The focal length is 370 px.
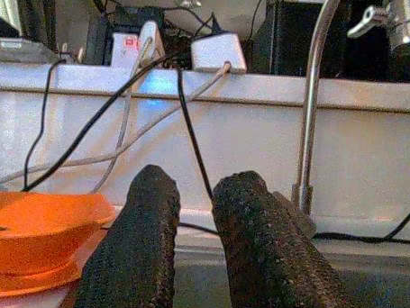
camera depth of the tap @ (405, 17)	11.6 inches
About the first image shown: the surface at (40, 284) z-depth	11.7 inches
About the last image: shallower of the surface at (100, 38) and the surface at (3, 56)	the surface at (3, 56)
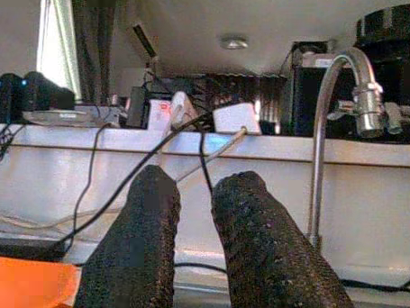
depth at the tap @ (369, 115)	13.9 inches
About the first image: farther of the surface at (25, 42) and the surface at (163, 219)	the surface at (25, 42)
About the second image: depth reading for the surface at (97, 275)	2.5 inches
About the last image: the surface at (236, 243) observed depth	3.3 inches
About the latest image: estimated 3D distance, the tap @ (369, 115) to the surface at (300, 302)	13.0 inches
